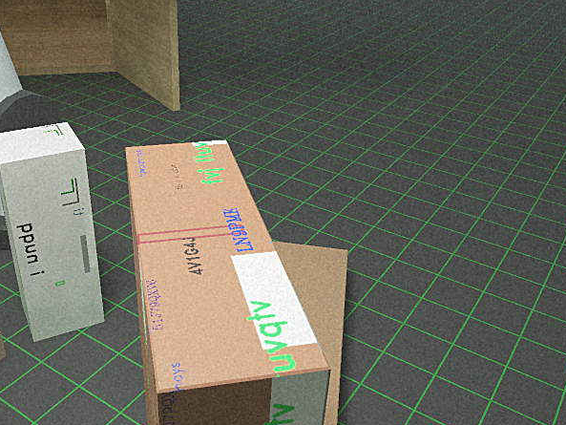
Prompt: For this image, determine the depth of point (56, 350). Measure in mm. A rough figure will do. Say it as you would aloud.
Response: six hundred six millimetres

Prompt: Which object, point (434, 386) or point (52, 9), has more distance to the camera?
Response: point (52, 9)

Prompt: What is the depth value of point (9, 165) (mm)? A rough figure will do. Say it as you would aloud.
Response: five hundred thirteen millimetres

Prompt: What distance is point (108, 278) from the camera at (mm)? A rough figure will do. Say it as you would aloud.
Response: seven hundred eight millimetres

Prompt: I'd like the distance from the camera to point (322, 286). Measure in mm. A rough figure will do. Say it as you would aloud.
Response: six hundred fifty-five millimetres

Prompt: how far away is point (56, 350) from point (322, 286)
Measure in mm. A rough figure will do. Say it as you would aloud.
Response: two hundred seventy-five millimetres

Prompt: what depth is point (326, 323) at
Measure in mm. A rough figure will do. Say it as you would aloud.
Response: six hundred seven millimetres

